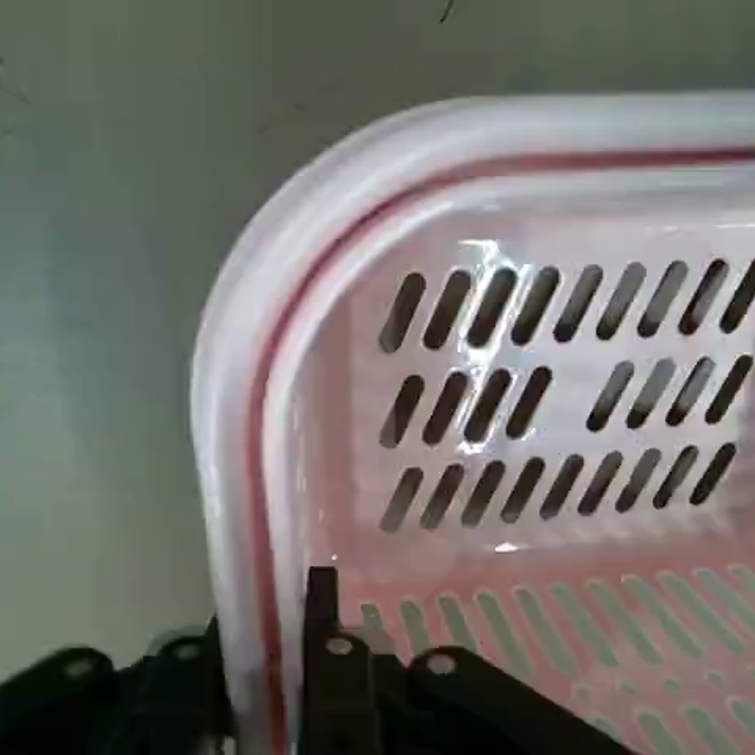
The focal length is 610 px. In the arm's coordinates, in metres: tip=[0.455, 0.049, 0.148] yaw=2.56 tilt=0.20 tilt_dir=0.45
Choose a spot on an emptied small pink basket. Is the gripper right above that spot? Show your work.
Emptied small pink basket: pixel (510, 360)
Spot straight below the gripper: (287, 593)
Error right in the picture: about 0.075 m
Error up in the picture: about 0.032 m
Picture right, in the arm's axes = (cos(yaw), sin(yaw)) = (cos(2.56), sin(2.56)) = (-0.836, 0.549)
Picture up, in the arm's axes = (-sin(yaw), cos(yaw)) = (-0.549, -0.836)
Move = error right * picture right + error up * picture up = 0.075 * (-0.836, 0.549) + 0.032 * (-0.549, -0.836) = (-0.080, 0.014) m
Goal = tip + move = (0.455, 0.049) + (-0.080, 0.014) = (0.375, 0.063) m
Length of the move = sqrt((-0.080)^2 + 0.014^2) = 0.081 m
Lined up (within 0.02 m)? 0.081 >= 0.02, so no
